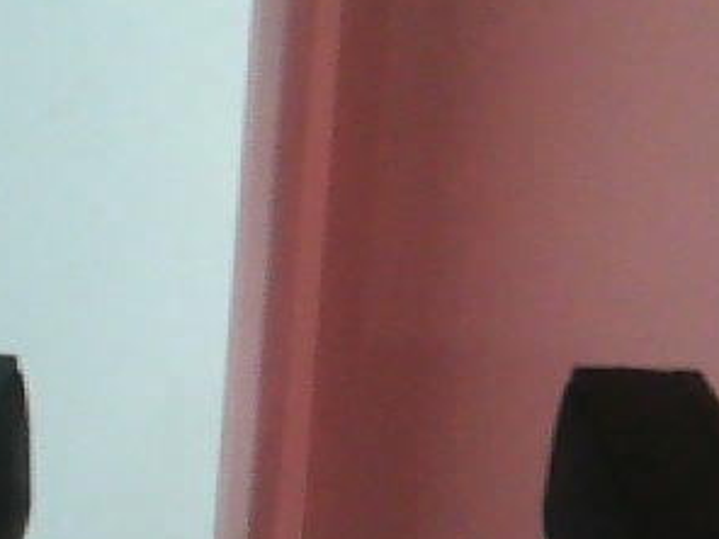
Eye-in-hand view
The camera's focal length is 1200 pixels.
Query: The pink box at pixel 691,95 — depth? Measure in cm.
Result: About 25.4 centimetres.
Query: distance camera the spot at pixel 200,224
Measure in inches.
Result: It's 10.4 inches away.
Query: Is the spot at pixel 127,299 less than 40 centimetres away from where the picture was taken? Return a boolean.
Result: true
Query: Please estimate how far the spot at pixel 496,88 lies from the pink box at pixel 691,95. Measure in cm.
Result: roughly 4.0 centimetres
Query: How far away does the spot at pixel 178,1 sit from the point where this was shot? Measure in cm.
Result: About 25.7 centimetres from the camera.
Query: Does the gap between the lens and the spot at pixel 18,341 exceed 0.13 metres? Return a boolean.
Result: true
